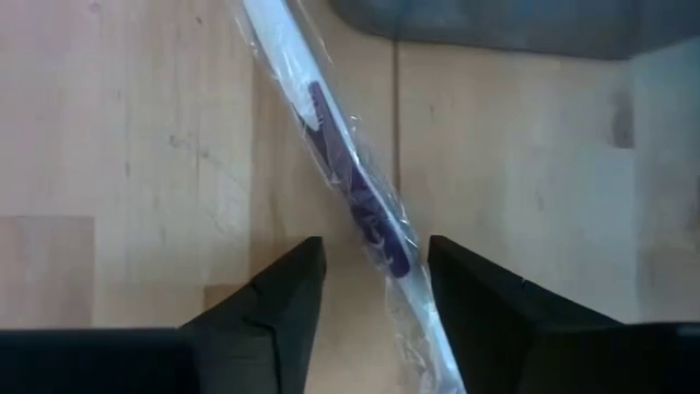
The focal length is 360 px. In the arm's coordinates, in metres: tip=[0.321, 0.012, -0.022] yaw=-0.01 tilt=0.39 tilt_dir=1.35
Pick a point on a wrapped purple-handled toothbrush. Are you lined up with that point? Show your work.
Wrapped purple-handled toothbrush: at (356, 208)
Going straight down, the gripper lands at: (383, 255)
Error right in the image ≈ -0.010 m
Error up in the image ≈ 0.015 m
Image right, in the arm's axes = (cos(yaw), sin(yaw)) = (cos(-0.01), sin(-0.01)) = (1.000, -0.010)
Image up, in the arm's axes = (-sin(yaw), cos(yaw)) = (0.010, 1.000)
Move = error right * image right + error up * image up = -0.010 * (1.000, -0.010) + 0.015 * (0.010, 1.000) = (-0.010, 0.015) m
Target = tip + move = (0.321, 0.012) + (-0.010, 0.015) = (0.311, 0.027) m
Length of the move = sqrt((-0.010)^2 + 0.015^2) = 0.018 m
Lined up (within 0.02 m)? 0.018 < 0.02, so yes
